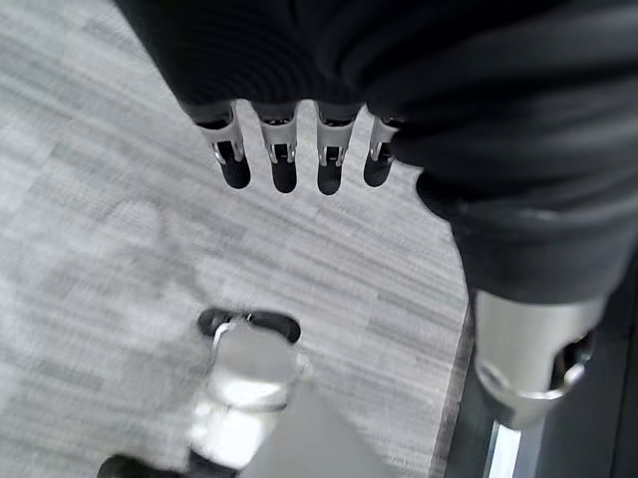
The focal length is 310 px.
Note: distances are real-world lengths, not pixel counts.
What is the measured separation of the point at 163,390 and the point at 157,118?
0.49 metres

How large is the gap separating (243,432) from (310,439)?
5.8 centimetres

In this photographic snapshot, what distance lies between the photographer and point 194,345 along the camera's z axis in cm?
56.0

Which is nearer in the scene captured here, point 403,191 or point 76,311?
point 76,311

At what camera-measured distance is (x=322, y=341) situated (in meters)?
0.64

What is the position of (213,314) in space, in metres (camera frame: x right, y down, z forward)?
(-0.206, 0.105, 0.573)

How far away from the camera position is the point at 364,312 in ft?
2.21

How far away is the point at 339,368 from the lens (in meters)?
0.65

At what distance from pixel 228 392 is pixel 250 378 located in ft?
0.07

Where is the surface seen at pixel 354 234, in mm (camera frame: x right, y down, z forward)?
(61, -49, 682)

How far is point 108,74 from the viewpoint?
0.56m

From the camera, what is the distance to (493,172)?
0.05 metres

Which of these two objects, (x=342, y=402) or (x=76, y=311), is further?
(x=342, y=402)

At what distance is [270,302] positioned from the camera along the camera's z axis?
0.61 metres

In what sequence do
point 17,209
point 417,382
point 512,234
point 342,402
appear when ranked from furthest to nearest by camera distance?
point 417,382
point 342,402
point 17,209
point 512,234

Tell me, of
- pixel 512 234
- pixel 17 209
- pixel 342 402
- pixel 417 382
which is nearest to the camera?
pixel 512 234

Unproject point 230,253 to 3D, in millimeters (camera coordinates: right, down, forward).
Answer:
(-182, -6, 593)

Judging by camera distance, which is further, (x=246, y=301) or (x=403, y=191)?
(x=403, y=191)

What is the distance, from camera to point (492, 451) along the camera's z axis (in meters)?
0.58

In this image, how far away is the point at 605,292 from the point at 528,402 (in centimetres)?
3.9

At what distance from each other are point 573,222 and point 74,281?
64.6cm

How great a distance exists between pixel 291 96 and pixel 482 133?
60 millimetres

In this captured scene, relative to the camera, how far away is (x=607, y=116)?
0.131 ft
